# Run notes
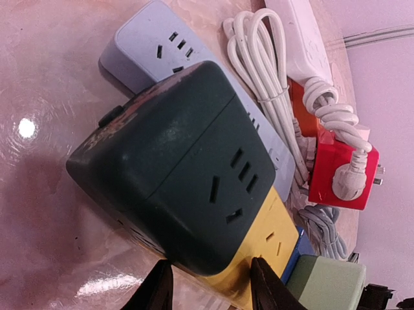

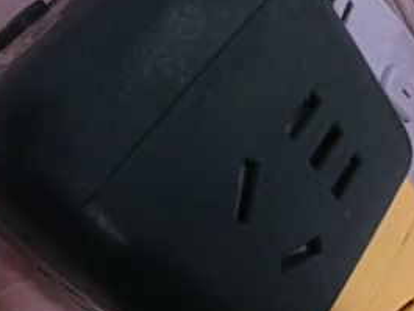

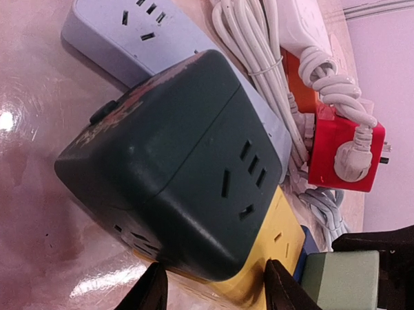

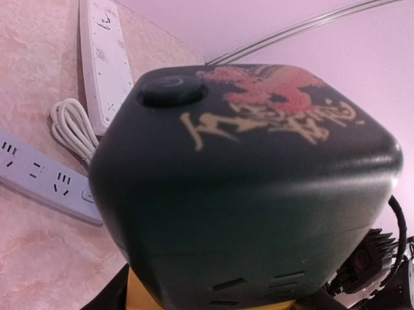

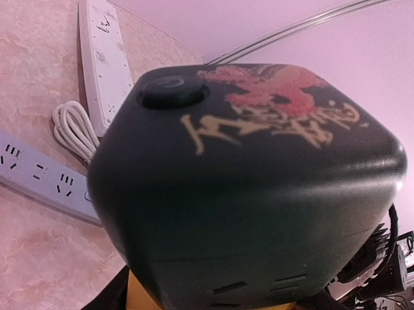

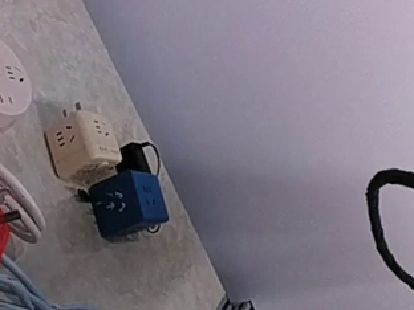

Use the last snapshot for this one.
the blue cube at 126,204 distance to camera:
49.3 centimeters
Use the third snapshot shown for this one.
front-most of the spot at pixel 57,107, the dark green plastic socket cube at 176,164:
The dark green plastic socket cube at 176,164
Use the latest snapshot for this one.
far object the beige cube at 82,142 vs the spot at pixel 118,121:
The spot at pixel 118,121
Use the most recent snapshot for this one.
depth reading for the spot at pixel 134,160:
56.6 centimeters
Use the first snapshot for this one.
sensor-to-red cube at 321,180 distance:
18.8 centimeters
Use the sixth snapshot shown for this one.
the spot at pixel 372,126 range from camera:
70.7 centimeters
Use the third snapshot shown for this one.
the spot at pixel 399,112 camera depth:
54.9 centimeters
